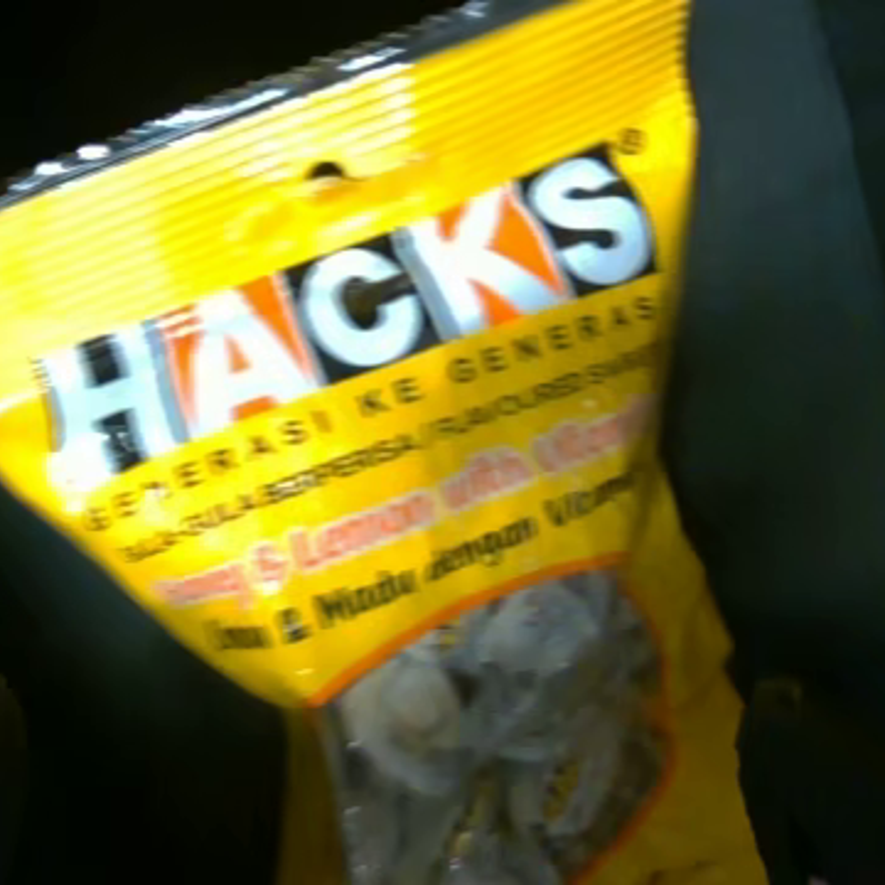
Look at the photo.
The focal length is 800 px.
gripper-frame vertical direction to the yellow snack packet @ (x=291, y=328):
up
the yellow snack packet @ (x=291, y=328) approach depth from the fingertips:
1.1 inches
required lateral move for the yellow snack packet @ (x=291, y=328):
left
